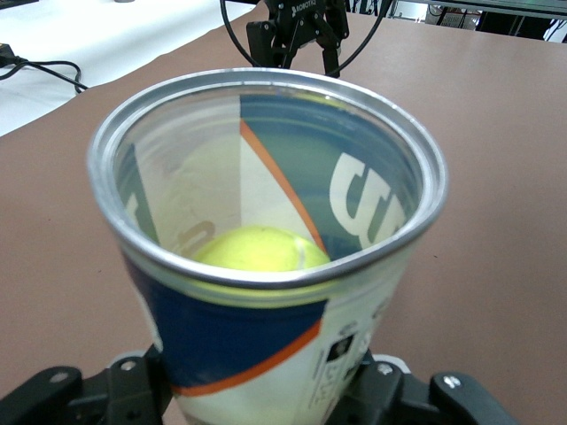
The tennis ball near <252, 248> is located 5 centimetres from the end effector's fingertips.
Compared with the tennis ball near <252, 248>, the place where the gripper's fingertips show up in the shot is lower.
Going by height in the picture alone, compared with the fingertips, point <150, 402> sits lower.
